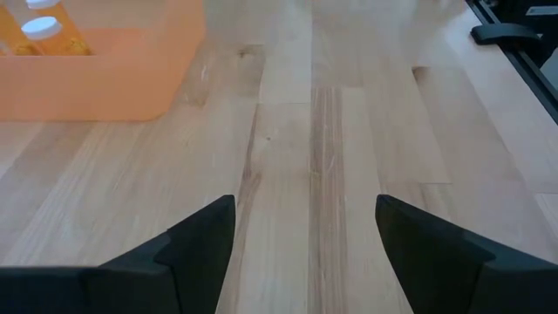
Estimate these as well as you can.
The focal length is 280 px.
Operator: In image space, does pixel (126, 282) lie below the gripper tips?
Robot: Yes.
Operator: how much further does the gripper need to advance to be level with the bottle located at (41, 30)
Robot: 15.3 centimetres.
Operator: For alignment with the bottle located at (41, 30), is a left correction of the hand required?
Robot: Yes.
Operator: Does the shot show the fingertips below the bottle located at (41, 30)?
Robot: Yes.
